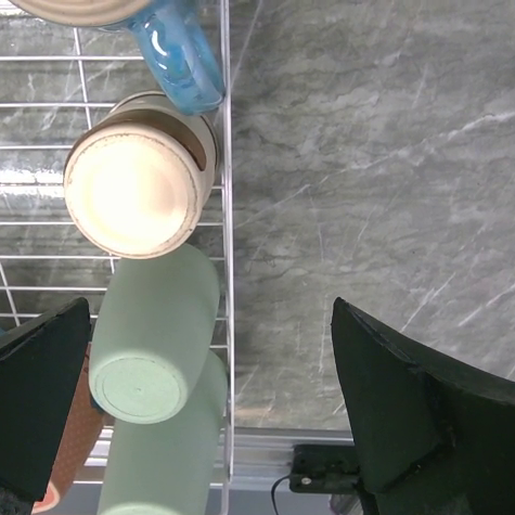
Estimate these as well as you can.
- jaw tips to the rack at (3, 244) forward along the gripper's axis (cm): 15.2
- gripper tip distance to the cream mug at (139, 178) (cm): 7.5
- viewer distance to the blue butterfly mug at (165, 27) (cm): 15.2
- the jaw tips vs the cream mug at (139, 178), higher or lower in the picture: lower
